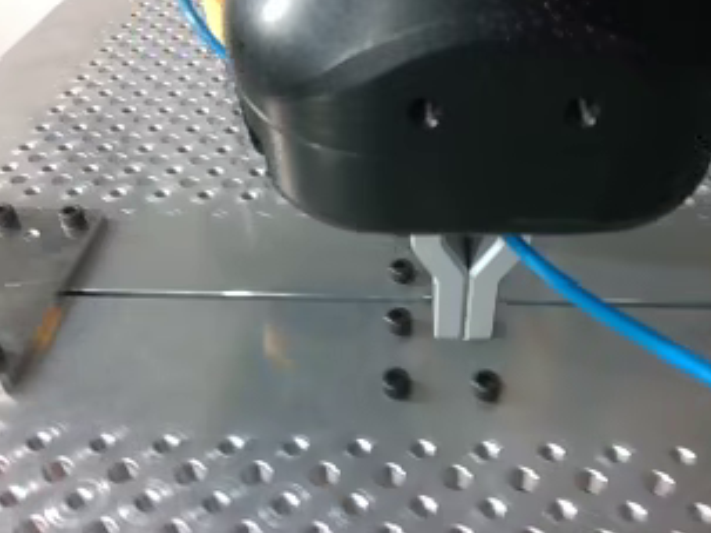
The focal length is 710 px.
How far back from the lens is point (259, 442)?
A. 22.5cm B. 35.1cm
A
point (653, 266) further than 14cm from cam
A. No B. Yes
B
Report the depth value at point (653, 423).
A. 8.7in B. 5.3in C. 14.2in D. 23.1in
A
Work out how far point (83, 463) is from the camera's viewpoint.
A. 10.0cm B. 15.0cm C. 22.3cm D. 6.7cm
C
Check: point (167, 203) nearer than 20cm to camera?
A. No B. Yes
A
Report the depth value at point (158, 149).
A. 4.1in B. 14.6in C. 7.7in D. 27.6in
B
